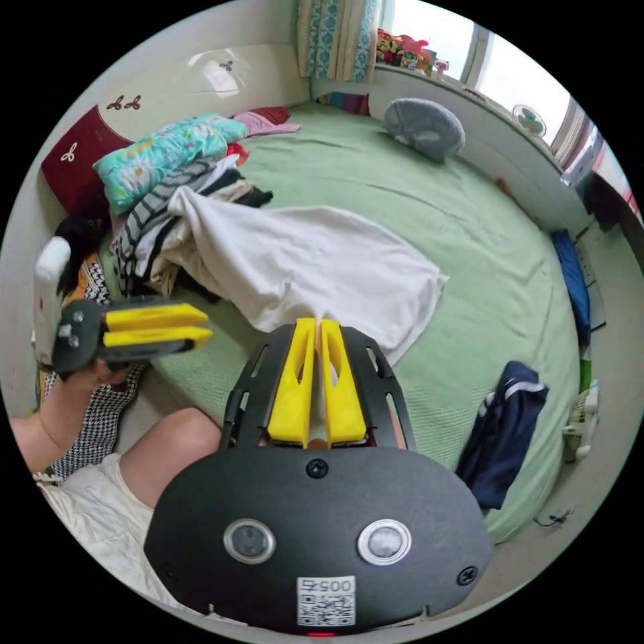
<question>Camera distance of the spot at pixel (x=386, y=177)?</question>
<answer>0.470 metres</answer>
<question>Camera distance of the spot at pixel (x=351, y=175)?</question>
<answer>0.454 metres</answer>
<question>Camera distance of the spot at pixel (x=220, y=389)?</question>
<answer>0.285 metres</answer>
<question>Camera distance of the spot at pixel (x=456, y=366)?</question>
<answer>0.292 metres</answer>
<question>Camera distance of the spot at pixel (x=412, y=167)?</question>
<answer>0.535 metres</answer>
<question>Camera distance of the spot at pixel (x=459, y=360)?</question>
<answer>0.296 metres</answer>
